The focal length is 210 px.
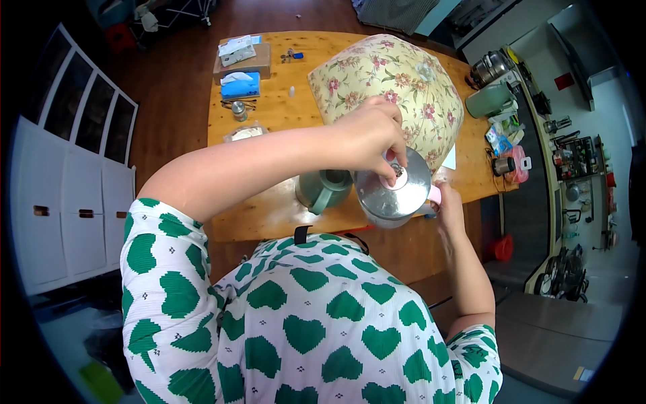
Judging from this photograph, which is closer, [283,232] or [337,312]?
[337,312]

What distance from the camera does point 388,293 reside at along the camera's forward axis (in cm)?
26.4

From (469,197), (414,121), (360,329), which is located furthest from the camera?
(469,197)

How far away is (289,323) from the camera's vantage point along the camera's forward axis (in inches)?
7.30

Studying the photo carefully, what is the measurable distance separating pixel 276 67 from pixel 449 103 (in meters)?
0.702

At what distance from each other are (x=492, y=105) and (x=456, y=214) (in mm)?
1027

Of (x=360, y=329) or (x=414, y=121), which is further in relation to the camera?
(x=414, y=121)

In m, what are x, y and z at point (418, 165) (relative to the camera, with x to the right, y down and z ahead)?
(0.158, -0.047, 0.343)

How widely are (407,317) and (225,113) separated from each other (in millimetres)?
808

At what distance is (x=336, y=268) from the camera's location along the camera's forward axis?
313 mm

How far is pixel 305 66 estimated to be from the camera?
0.763 meters

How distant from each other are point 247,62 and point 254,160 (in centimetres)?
65.0

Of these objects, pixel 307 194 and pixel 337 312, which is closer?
pixel 337 312

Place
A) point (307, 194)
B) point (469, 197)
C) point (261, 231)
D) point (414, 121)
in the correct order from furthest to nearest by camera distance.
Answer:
point (469, 197), point (261, 231), point (414, 121), point (307, 194)

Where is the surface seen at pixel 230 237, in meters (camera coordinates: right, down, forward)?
(-0.331, 0.151, 0.629)

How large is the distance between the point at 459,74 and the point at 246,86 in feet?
4.124

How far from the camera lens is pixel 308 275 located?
0.255 meters

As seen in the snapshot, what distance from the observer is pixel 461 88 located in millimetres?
940

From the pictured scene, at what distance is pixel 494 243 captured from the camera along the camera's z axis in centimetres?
177.3

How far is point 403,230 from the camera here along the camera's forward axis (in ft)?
5.177

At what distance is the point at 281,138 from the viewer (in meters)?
0.212

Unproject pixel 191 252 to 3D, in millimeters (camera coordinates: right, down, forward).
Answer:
(-150, 65, 183)

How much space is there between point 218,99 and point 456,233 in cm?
86.1
